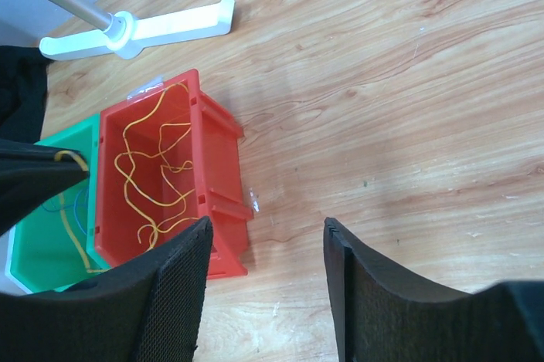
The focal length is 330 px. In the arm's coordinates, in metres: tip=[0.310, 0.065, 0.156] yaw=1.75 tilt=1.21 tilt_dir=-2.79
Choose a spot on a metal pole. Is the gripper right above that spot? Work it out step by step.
Metal pole: at (100, 19)
Spot straight below the gripper: (348, 255)
Error right in the image ≈ -0.283 m
Error up in the image ≈ 0.295 m
Image right, in the arm's axes = (cos(yaw), sin(yaw)) = (cos(1.75), sin(1.75)) = (-0.178, 0.984)
Image up, in the arm's axes = (-sin(yaw), cos(yaw)) = (-0.984, -0.178)
Move = error right * image right + error up * image up = -0.283 * (-0.178, 0.984) + 0.295 * (-0.984, -0.178) = (-0.240, -0.331) m
Goal = tip + move = (0.310, 0.065) + (-0.240, -0.331) = (0.070, -0.266) m
Distance to move = sqrt((-0.240)^2 + (-0.331)^2) = 0.409 m
Lined up (within 0.02 m)? 0.409 >= 0.02, so no
